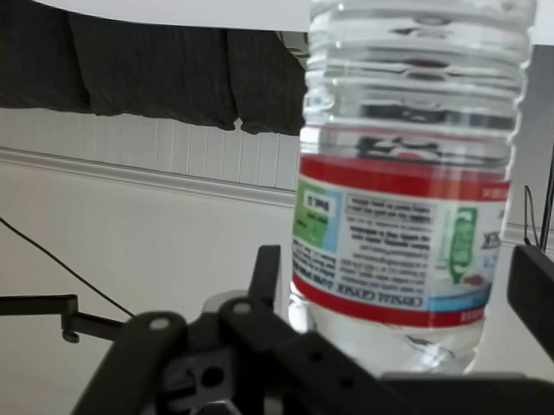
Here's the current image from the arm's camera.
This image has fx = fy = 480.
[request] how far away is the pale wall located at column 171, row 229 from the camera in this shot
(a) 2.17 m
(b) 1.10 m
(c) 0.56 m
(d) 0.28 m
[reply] a
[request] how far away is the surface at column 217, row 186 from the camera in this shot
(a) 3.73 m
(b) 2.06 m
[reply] b
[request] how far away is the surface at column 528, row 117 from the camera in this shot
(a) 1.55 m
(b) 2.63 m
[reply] a
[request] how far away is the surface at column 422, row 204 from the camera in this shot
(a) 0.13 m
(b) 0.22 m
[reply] a
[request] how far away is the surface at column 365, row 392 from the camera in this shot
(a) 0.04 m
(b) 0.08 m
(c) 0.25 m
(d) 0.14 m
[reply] b
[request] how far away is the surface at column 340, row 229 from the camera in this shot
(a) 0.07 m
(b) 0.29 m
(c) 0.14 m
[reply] c
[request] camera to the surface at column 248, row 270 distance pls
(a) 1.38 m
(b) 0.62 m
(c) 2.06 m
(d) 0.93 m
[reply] c
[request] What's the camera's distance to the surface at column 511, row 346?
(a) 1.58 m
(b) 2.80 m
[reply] a
